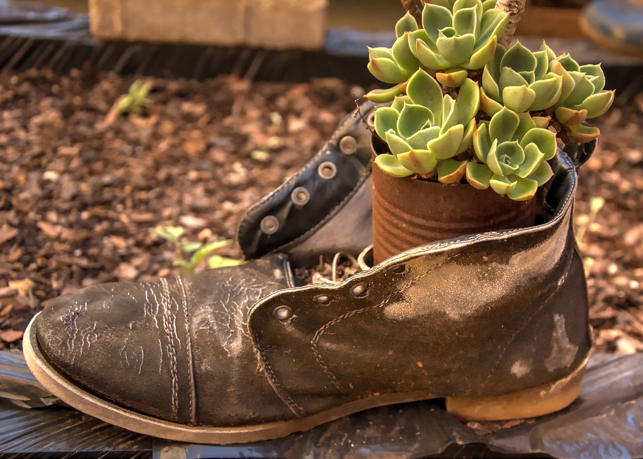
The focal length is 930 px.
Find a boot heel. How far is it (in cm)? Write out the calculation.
Position in the image: (519, 401)
Opposite edges: (449, 411), (580, 389)
Size in the image = sqrt((580 - 449)**2 + (411 - 389)**2) = 133 px
Physical size ~ 7.3 cm
Depth = focal length * physical size / size in the image = 930 * 7.3 / 133 = 51.0 cm
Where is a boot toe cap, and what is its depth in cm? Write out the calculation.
Position in the image: (112, 346)
Opposite edges: (52, 300), (179, 417)
Size in the image = sqrt((179 - 52)**2 + (417 - 300)**2) = 173 px
Physical size ~ 8.8 cm
Depth = focal length * physical size / size in the image = 930 * 8.8 / 173 = 47.3 cm
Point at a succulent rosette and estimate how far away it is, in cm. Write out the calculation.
Position in the image: (428, 129)
Opposite edges: (392, 174), (468, 79)
Size in the image = sqrt((468 - 392)**2 + (174 - 79)**2) = 122 px
Physical size ~ 5.7 cm
Depth = focal length * physical size / size in the image = 930 * 5.7 / 122 = 43.5 cm
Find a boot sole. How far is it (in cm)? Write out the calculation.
Position in the image: (308, 422)
Opposite edges: (38, 380), (562, 407)
Size in the image = sqrt((562 - 38)**2 + (407 - 380)**2) = 525 px
Physical size ~ 27.8 cm
Depth = focal length * physical size / size in the image = 930 * 27.8 / 525 = 49.2 cm
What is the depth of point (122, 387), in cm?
46.8
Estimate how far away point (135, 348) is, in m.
0.473
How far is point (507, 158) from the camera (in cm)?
42.8
